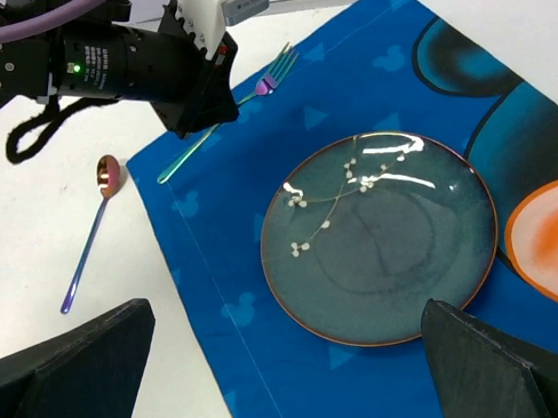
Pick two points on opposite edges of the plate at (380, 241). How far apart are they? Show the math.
True size ≈ 21.3 cm
Opposite edges: (279, 304), (475, 171)
Size in the image = √((475 - 279)² + (304 - 171)²) = 237 px
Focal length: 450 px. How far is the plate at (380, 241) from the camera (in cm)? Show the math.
Depth = focal length × true size / size in the image = 450 × 21.3 / 237 = 40.4 cm
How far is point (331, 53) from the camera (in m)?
0.55
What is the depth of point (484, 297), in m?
0.38
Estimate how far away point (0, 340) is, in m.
0.55
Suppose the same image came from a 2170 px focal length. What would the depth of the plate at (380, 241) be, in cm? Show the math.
Depth = focal length × true size / size in the image = 2170 × 21.3 / 237 = 195.0 cm
